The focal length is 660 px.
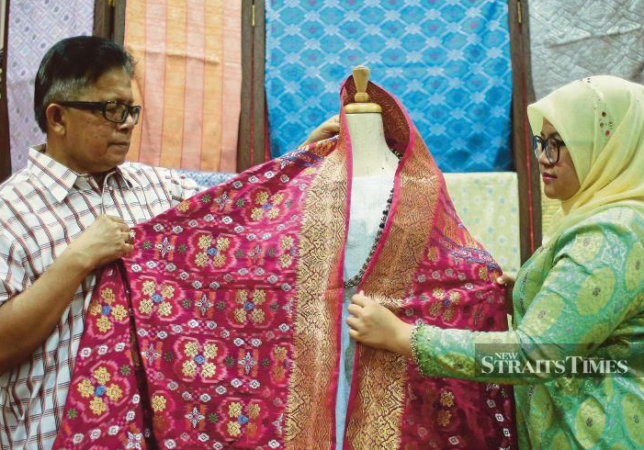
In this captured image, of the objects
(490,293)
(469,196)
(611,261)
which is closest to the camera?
(611,261)

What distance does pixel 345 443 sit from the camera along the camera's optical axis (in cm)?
129

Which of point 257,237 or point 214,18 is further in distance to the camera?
point 214,18

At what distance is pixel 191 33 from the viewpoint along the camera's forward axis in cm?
275

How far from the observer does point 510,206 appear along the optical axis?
2.68m

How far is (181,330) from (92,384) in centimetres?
21

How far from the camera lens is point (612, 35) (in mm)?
2648

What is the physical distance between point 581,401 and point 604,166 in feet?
1.59

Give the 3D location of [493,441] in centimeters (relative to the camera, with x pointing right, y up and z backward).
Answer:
(38, -48, -142)

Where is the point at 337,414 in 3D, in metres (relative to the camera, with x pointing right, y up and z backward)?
(0.03, -0.39, -1.32)

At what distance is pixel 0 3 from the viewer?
319 centimetres

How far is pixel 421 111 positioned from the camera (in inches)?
110

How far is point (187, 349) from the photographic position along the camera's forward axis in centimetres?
140

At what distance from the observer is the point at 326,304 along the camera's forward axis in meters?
1.39

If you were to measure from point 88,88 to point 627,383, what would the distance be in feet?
4.38

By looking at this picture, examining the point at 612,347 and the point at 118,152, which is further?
the point at 118,152

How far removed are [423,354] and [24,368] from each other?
2.79ft

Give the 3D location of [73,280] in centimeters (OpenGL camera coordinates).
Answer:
(-51, -11, -134)

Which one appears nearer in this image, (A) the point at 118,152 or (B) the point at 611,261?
(B) the point at 611,261

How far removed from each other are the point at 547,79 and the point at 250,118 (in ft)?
4.10

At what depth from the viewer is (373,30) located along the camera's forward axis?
9.41ft

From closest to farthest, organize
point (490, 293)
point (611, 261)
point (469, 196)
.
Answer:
1. point (611, 261)
2. point (490, 293)
3. point (469, 196)

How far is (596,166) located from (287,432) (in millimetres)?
848
